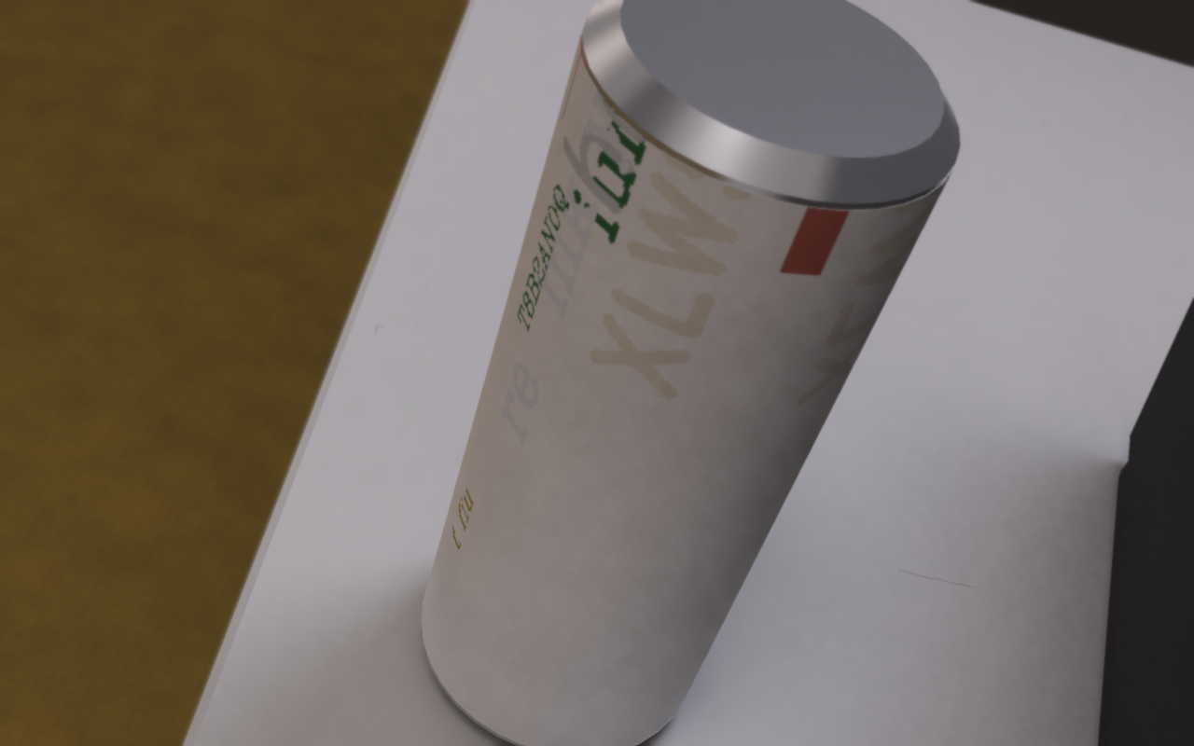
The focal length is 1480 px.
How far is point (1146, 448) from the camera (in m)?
0.338
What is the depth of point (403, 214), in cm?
36.8
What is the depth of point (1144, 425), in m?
0.350
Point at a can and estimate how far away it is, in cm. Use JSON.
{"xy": [673, 348], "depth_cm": 19.7}
